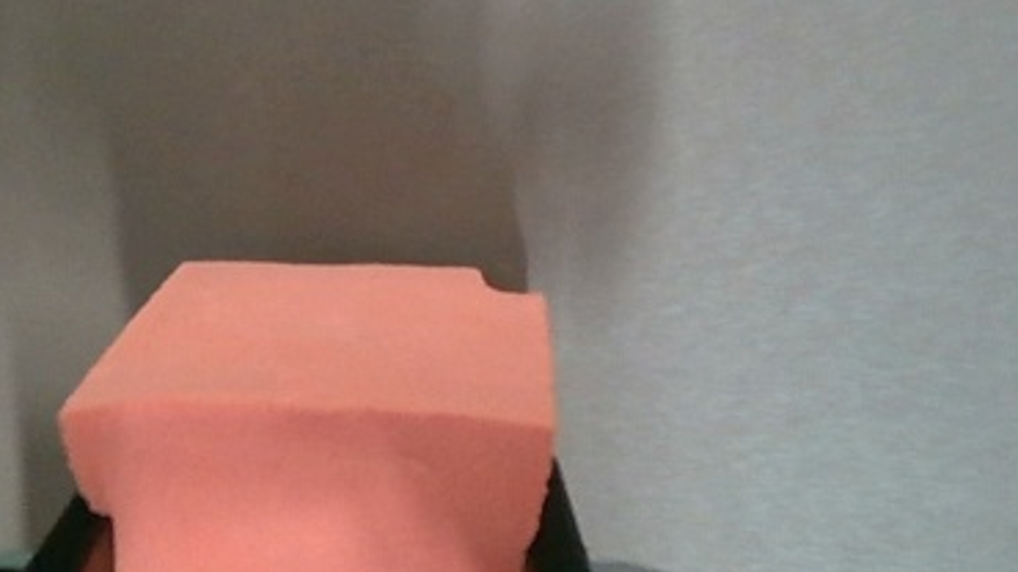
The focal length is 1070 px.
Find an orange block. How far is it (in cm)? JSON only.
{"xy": [312, 449], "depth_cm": 12.6}
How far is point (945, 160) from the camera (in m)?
0.175
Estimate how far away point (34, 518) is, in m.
0.212
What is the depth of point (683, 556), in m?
0.193
